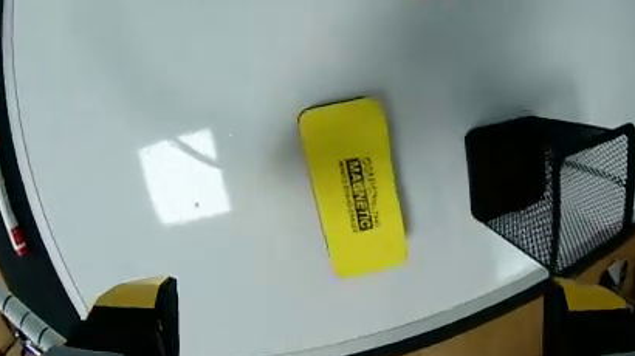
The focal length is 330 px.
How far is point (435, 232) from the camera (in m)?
0.23
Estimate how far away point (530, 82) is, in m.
0.23
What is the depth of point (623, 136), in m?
0.15
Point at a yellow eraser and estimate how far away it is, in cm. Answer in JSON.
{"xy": [344, 135], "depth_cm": 18.3}
